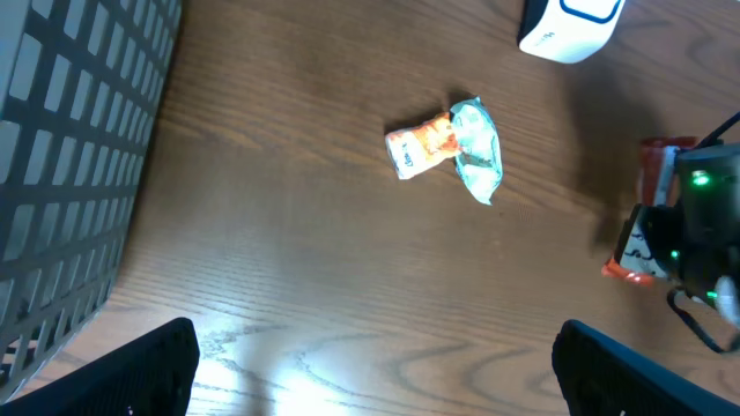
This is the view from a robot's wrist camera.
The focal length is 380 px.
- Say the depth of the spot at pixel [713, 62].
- Approximately 0.526 m.
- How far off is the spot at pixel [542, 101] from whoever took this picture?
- Approximately 0.470 m.
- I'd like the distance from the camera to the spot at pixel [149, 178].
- Approximately 0.376 m.
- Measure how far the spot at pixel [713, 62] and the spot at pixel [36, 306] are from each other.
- Approximately 0.786 m.
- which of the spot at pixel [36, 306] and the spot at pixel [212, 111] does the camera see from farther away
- The spot at pixel [212, 111].
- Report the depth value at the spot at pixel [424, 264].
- Approximately 0.441 m.
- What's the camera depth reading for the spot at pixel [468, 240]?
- Approximately 0.452 m.
